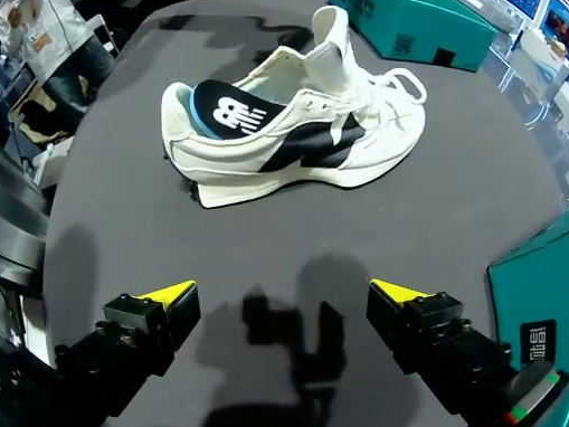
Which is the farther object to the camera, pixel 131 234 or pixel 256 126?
pixel 131 234

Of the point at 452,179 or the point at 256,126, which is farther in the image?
the point at 452,179

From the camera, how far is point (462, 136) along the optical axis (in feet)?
0.915

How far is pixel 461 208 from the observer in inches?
9.31

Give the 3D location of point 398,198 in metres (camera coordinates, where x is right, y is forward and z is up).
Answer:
(0.128, 0.245, 0.016)

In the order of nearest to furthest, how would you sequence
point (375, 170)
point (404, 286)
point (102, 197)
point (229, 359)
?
1. point (229, 359)
2. point (404, 286)
3. point (375, 170)
4. point (102, 197)

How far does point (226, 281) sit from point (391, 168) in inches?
8.77

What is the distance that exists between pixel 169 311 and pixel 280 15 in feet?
2.102

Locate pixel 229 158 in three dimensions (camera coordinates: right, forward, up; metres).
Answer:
(-0.044, 0.184, 0.044)

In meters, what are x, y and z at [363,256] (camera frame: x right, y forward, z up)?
(0.078, 0.223, -0.043)

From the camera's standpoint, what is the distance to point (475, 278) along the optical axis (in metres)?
0.203

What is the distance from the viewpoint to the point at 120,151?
0.934 ft

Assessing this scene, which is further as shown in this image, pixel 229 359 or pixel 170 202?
pixel 170 202

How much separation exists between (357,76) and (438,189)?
0.176 metres

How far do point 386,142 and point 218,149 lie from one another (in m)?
0.162

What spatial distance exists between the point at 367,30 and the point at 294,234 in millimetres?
450

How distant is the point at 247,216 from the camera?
0.243 metres

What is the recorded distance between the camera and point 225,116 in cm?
18.1

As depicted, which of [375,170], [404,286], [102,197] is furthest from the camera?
[102,197]

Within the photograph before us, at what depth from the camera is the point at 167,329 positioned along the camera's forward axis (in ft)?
0.240

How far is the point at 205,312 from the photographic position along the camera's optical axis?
0.677 feet

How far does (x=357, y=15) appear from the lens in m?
0.371

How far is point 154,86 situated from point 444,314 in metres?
0.480
